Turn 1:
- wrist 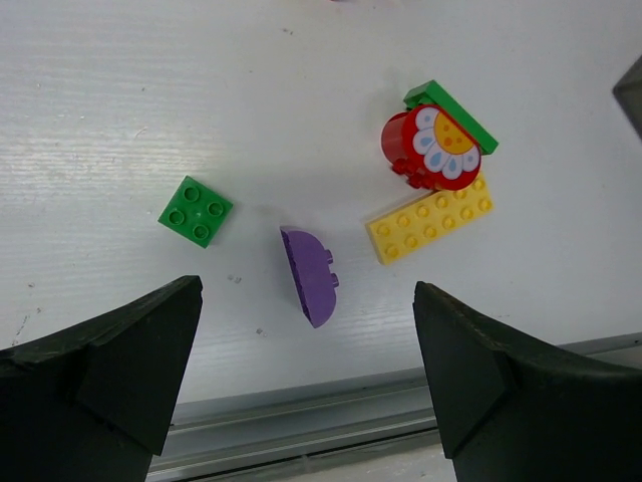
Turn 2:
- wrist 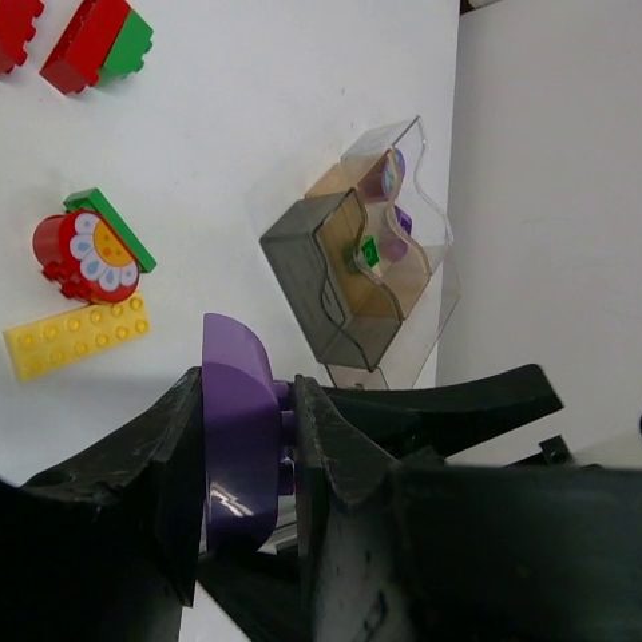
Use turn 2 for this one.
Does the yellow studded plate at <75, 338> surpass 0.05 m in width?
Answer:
nope
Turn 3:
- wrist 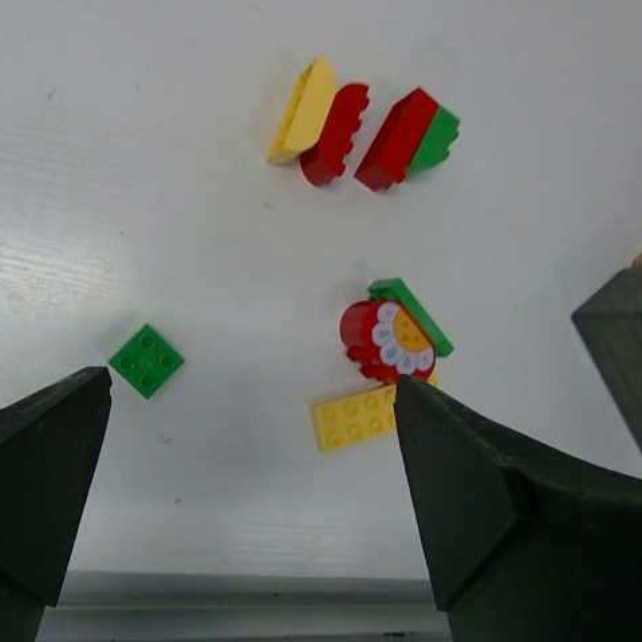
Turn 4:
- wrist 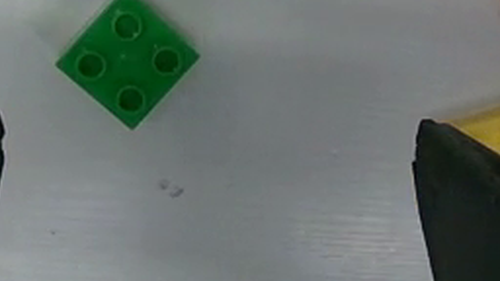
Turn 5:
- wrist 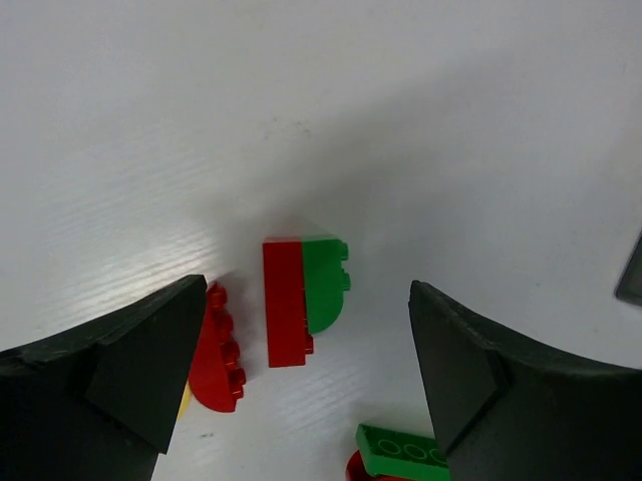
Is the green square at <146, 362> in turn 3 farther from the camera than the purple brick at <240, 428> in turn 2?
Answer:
yep
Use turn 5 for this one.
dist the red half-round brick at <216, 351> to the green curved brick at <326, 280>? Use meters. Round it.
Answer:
0.06 m
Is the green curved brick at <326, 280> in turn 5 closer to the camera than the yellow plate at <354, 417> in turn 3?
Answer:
yep
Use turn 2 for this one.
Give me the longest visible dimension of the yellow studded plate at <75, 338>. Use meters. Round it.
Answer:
0.10 m
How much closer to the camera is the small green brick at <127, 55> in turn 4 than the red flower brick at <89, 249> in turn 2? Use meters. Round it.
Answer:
0.08 m
